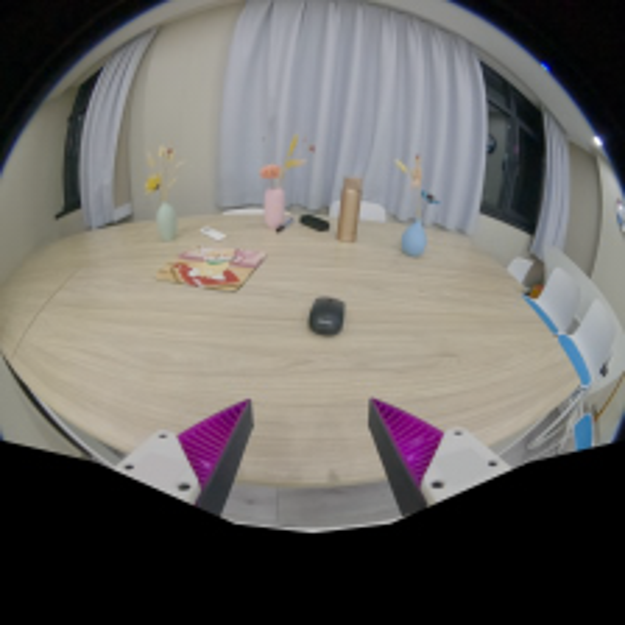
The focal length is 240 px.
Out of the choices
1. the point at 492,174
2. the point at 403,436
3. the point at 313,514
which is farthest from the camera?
the point at 492,174

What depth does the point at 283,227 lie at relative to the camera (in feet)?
2.69

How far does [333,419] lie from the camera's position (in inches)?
11.37

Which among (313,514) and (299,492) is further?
(299,492)

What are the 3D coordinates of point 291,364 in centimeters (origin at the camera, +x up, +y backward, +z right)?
(-7.8, -35.8, -3.2)

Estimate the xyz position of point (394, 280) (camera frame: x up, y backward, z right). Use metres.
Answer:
(0.080, -0.600, 0.210)

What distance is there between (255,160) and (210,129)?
1.192 ft

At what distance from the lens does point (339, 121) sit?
103.9cm

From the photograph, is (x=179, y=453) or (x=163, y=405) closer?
(x=179, y=453)

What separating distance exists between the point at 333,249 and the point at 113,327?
2.034 feet

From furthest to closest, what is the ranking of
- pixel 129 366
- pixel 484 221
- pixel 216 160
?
1. pixel 484 221
2. pixel 216 160
3. pixel 129 366

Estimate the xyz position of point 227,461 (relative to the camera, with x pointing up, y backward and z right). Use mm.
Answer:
(-70, -93, -40)

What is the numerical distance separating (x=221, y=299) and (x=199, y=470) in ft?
1.39

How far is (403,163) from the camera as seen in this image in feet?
3.91

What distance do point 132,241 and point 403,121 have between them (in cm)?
152.9

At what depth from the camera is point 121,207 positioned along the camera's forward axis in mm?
1074

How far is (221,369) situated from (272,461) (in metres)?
0.16

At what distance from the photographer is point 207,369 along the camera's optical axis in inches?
13.02

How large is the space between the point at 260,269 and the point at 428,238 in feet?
2.51

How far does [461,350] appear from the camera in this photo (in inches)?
16.03

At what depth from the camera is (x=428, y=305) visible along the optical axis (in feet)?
1.71

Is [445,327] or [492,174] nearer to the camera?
[445,327]

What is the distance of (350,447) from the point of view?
25.7 cm
